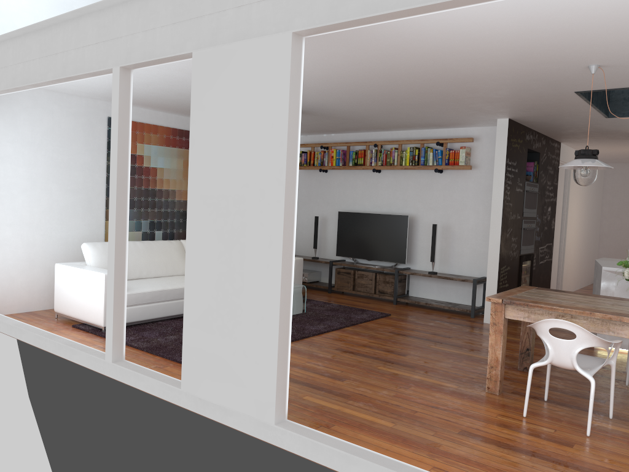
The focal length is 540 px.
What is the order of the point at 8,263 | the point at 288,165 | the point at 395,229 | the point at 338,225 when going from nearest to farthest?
1. the point at 288,165
2. the point at 8,263
3. the point at 395,229
4. the point at 338,225

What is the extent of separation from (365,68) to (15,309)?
460cm

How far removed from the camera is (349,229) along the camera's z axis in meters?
8.40

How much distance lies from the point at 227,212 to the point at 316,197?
592 centimetres

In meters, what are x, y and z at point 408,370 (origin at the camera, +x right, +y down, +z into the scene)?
(0.80, 1.14, 4.63)

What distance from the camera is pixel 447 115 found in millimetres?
6568

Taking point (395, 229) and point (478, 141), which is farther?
point (395, 229)

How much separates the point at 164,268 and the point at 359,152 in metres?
3.48

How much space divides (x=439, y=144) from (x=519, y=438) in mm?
4874

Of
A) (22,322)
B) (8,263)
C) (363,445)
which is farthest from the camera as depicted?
(8,263)

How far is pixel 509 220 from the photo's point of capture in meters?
6.82

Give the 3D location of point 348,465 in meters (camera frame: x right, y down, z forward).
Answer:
(0.17, 1.17, 2.78)

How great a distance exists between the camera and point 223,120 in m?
3.15

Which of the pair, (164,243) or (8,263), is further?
(164,243)

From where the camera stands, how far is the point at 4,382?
678 centimetres

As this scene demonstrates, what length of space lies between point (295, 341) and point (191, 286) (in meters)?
2.26

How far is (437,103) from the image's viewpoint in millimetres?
5835

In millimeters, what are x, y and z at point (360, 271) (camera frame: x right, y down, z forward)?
(694, 528, 8148)

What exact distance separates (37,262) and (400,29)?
4.86 meters

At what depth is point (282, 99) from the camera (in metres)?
2.88

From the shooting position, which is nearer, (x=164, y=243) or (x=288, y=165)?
(x=288, y=165)

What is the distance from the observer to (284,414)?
301cm

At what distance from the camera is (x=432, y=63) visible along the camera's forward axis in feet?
13.9
